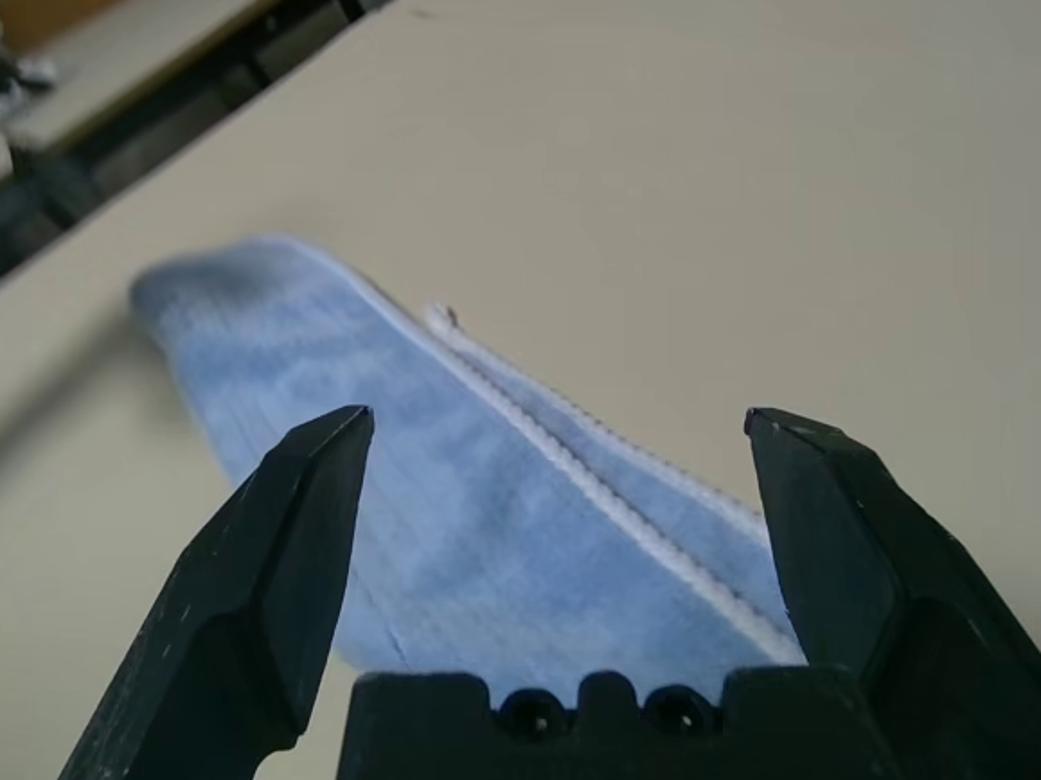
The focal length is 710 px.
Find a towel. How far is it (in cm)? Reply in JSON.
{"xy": [534, 554], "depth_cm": 23.0}
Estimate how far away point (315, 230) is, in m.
0.457
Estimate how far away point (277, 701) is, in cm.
8.5
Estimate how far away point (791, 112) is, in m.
0.352
